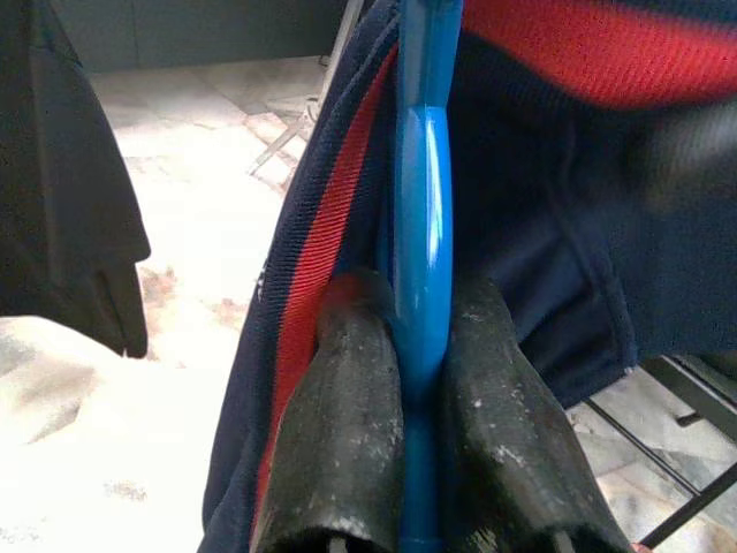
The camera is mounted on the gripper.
In the comparison between point (x=430, y=436) and point (x=671, y=525), the closer to the camera is point (x=430, y=436).
The vector from point (x=58, y=346) to point (x=202, y=347) has a length of 25.4 cm.
The real-world distance between point (x=671, y=525) and point (x=456, y=358) is approximately 103.6 cm.
Measured in 3D, the distance from point (x=98, y=471) to point (x=185, y=309) is 32.4 cm.
The photo places point (x=98, y=471) at a depth of 74.5 cm.
The scene depth at point (x=185, y=309) is 93.7 cm.
The range from the camera to point (x=58, y=346) is 84.6 cm.
The camera is separated from point (x=202, y=347) by 90.0 cm.
